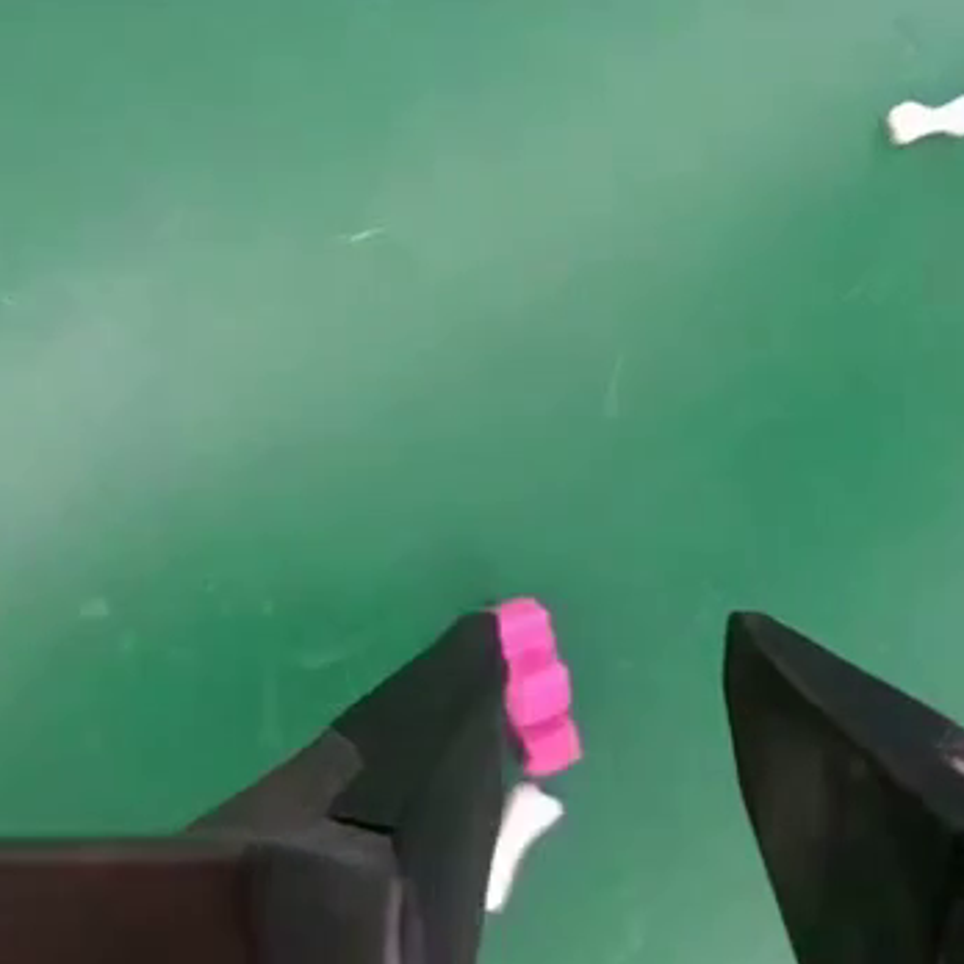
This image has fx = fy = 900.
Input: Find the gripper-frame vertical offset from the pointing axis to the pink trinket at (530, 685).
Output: You need 38 millimetres down.
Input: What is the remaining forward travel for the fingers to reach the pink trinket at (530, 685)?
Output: Close to 56 millimetres.
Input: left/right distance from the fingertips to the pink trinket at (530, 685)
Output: My estimate is 11 millimetres to the left.
